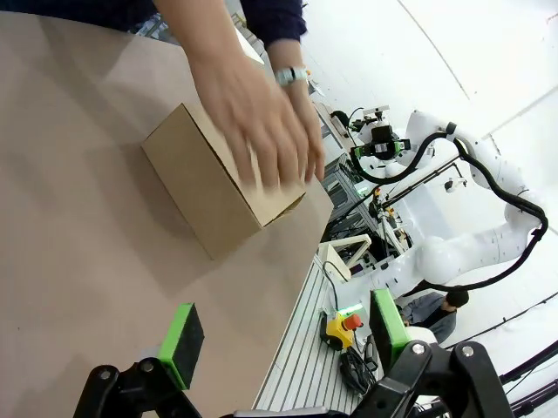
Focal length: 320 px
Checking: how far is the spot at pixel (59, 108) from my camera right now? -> 0.3 metres
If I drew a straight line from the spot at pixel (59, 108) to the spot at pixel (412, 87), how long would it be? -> 4.1 metres
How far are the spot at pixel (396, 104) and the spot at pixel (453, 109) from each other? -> 0.8 metres
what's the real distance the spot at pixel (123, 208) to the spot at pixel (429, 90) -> 4.1 metres
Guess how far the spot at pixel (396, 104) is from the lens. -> 3.7 metres
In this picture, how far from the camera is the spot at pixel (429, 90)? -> 3.5 metres
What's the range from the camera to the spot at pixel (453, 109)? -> 3.5 metres
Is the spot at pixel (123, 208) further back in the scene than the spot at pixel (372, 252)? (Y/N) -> N
